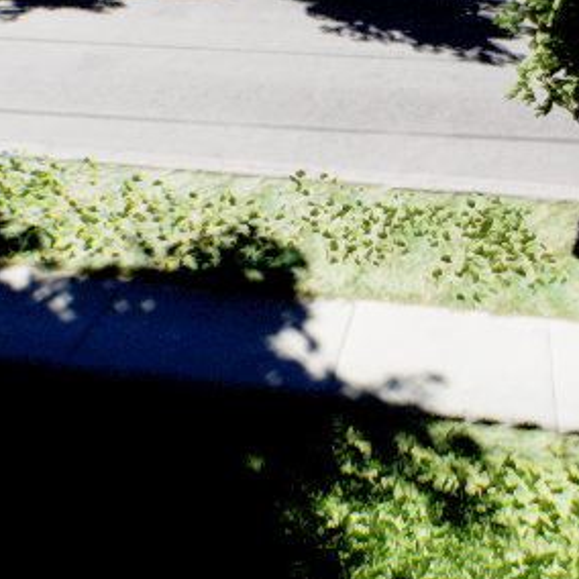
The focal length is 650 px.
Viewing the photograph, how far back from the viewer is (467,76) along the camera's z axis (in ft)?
32.6

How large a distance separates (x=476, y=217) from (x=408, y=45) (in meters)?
5.54

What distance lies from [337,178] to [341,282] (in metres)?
1.87

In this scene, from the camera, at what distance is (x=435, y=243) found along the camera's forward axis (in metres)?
6.65

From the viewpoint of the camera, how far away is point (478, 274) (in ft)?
20.3

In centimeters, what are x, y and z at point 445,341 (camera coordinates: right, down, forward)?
(137, 43, 571)

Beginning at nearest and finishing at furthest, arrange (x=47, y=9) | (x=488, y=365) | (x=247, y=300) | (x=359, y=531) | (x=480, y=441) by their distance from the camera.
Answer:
(x=359, y=531) < (x=480, y=441) < (x=488, y=365) < (x=247, y=300) < (x=47, y=9)

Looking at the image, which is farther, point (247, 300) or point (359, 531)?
point (247, 300)

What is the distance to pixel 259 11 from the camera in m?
13.0

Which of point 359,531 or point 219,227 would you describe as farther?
point 219,227

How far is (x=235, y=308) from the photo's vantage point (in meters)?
6.33

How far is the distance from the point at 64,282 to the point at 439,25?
8.60 m

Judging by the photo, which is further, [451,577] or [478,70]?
[478,70]

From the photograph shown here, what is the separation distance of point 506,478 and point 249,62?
8.40m

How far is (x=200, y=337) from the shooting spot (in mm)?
6118

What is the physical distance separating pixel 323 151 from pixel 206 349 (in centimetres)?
357

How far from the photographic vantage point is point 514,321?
5778 mm

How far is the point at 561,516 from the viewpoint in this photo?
4.44 meters

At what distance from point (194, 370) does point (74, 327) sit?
127 centimetres

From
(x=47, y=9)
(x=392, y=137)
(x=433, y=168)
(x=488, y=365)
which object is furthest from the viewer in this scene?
(x=47, y=9)

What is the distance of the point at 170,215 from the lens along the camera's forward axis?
7.55 m

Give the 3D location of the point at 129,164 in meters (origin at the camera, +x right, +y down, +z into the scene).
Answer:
(-1.93, -1.61, 8.47)

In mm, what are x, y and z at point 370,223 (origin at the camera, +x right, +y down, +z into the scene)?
(876, -724, 6993)
